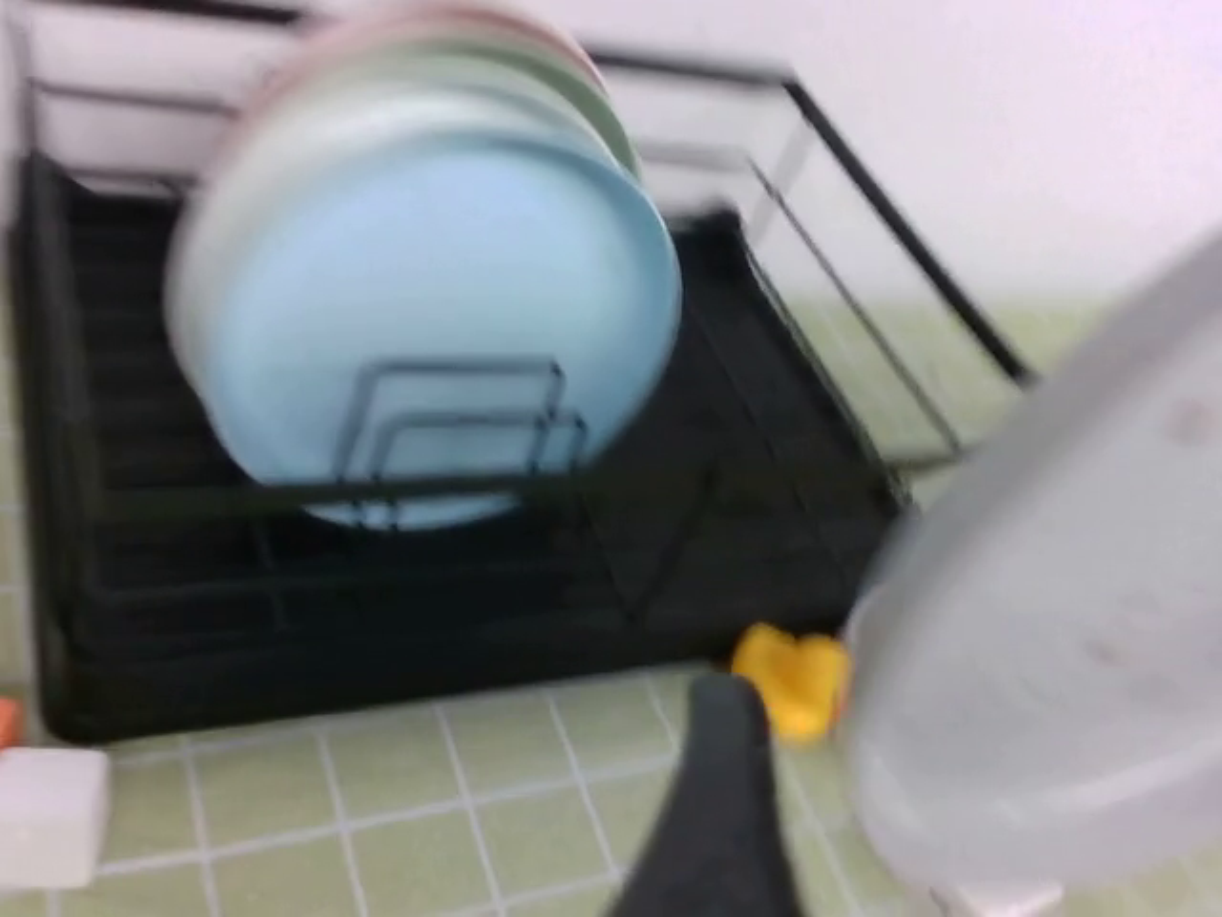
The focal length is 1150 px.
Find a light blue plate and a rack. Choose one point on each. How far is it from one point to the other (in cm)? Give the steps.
Light blue plate: pixel (499, 268), depth ≈ 45.7 cm
Rack: pixel (197, 606), depth ≈ 43.2 cm
Gap across the image ≈ 17.1 cm
Depth gap = 45.7 - 43.2 = 2.5 cm
Straight-line distance = √(gap across the image² + depth gap²) = √(17.1² + 2.5²) = 17.3 cm
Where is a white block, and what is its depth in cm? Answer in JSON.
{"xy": [52, 788], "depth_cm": 36.4}
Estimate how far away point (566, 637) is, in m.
0.481
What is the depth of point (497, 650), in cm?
47.0
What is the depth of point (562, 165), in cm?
44.8
